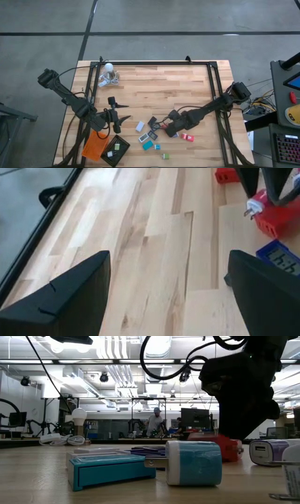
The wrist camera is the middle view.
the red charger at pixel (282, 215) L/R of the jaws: right
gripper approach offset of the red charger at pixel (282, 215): 228 millimetres
